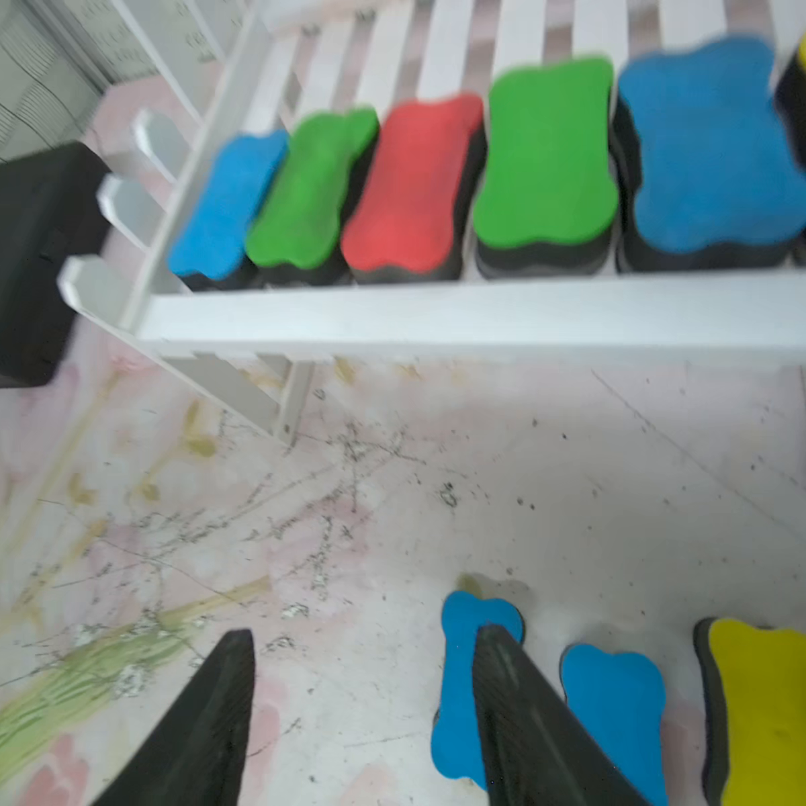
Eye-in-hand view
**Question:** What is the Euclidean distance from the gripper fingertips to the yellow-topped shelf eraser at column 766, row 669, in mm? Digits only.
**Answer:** 182

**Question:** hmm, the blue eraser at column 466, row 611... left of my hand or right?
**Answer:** right

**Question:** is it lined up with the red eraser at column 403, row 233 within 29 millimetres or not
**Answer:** No

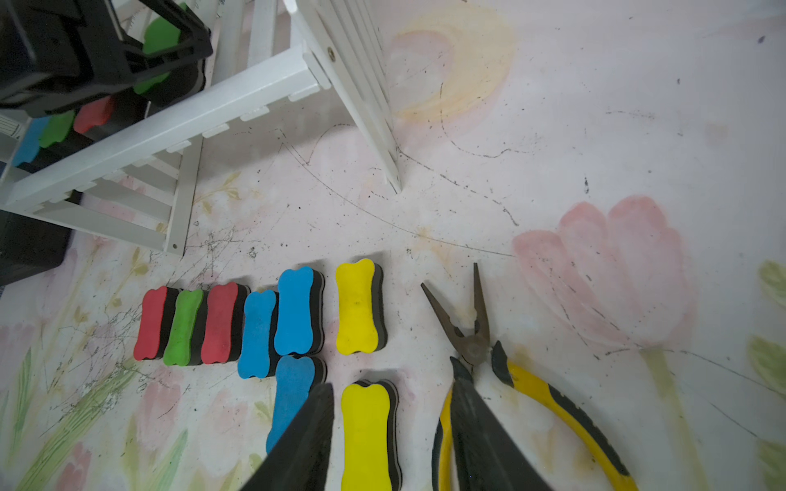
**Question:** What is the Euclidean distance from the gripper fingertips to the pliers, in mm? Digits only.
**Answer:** 119

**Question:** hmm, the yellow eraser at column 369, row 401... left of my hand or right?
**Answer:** left

